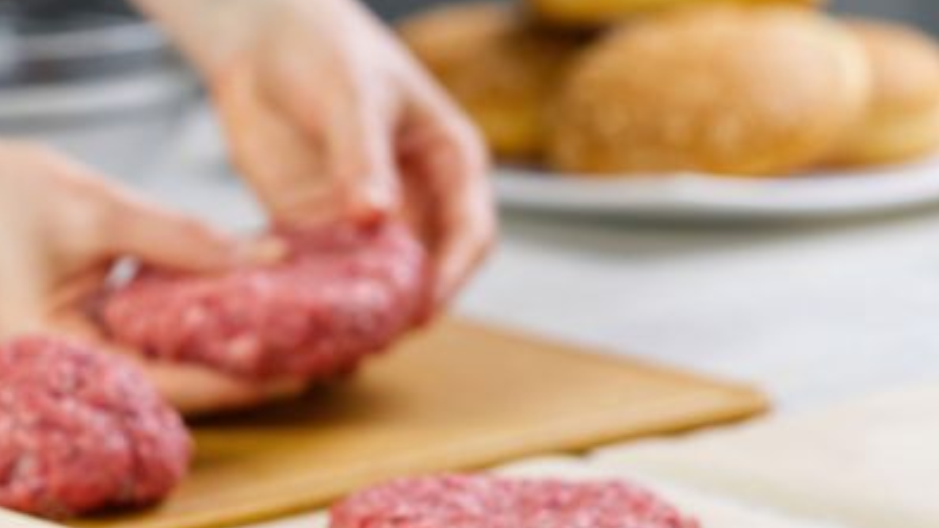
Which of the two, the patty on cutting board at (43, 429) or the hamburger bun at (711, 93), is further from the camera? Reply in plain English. The hamburger bun is the more distant one.
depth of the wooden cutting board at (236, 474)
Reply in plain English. Depth: 1195mm.
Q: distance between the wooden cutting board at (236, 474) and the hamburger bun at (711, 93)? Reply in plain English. That's roughly 429mm.
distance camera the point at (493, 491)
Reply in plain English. Its depth is about 1093mm.
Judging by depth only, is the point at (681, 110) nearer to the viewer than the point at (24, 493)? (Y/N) N.
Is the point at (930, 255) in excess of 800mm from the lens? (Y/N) Y.
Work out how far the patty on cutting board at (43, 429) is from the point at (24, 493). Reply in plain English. The distance is about 19mm.
